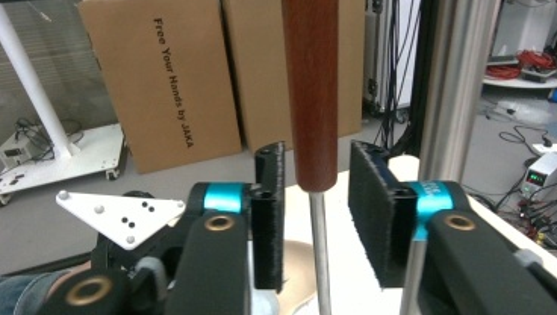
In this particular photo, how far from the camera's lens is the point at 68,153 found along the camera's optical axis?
2.01 meters

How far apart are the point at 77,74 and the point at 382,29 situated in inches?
81.65

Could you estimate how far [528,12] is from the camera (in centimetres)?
237.6

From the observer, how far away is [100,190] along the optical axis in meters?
1.82

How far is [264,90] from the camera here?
1800 mm

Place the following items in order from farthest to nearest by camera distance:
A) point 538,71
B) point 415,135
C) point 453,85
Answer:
point 538,71, point 415,135, point 453,85

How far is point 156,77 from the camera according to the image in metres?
1.71

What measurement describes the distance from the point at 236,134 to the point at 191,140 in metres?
0.27

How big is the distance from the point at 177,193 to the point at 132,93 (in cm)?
56.5

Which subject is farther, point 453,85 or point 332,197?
point 332,197

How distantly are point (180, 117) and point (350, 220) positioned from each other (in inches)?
59.41

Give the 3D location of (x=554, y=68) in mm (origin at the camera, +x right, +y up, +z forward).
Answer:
(2012, 646, 2337)

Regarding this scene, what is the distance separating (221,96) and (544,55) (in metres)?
2.46

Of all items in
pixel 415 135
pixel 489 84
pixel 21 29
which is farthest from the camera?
pixel 489 84

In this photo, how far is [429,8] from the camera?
120.4 cm

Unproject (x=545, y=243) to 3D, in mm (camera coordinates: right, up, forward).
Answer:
(1087, -348, 1308)

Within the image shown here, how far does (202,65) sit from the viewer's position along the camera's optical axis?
1.75 metres

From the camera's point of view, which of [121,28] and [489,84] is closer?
[121,28]

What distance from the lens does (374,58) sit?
82.92 inches

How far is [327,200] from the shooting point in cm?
56.7

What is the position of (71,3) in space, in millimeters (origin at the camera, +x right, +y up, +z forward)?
(-1333, 993, 2130)

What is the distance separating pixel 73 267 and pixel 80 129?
1.38 meters

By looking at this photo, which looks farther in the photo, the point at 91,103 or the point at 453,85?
the point at 91,103
